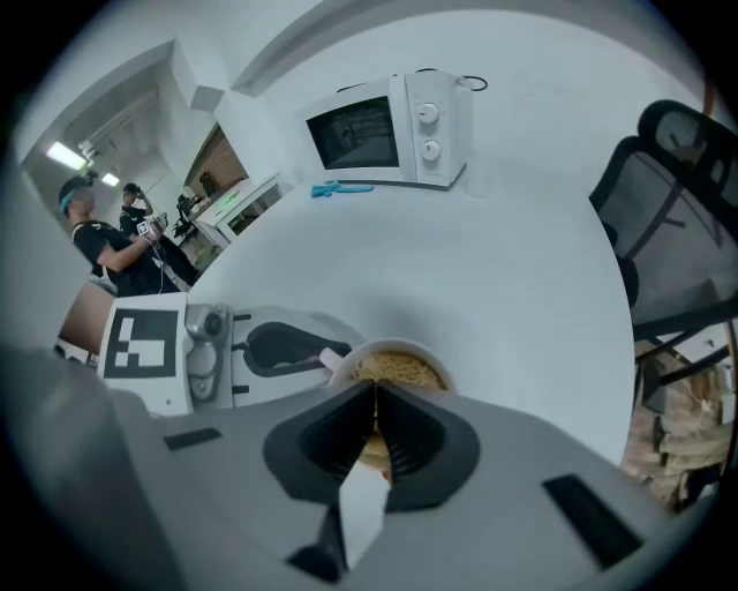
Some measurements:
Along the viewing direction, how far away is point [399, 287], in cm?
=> Point [399, 287] sits about 24.9 centimetres away.
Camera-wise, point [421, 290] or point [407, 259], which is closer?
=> Point [421, 290] is in front.
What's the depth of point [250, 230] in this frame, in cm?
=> It's 50.0 centimetres away.
